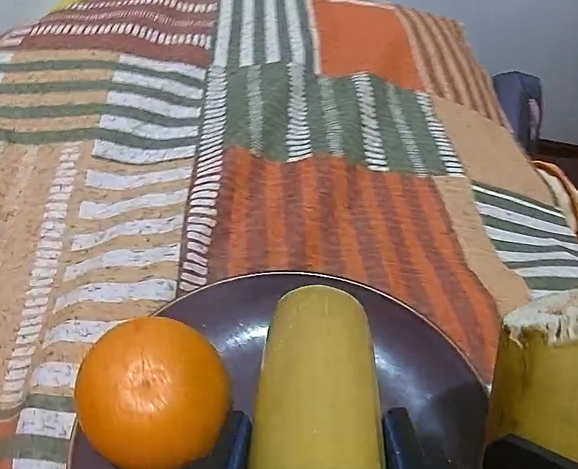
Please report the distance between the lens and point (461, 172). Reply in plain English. Point (461, 172) sits 35.0 cm from the camera.
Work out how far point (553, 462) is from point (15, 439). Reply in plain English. Point (553, 462) and point (15, 439) are 21.1 cm apart.
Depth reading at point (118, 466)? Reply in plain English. The camera sees point (118, 466) at a depth of 14.6 cm.
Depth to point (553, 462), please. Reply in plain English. Along the camera's viewing axis, point (553, 462) is 8.9 cm out.
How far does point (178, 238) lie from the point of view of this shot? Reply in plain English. Along the camera's viewing axis, point (178, 238) is 24.7 cm out.
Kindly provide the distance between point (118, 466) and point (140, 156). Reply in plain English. From point (118, 466) to point (140, 156) it is 21.9 cm.
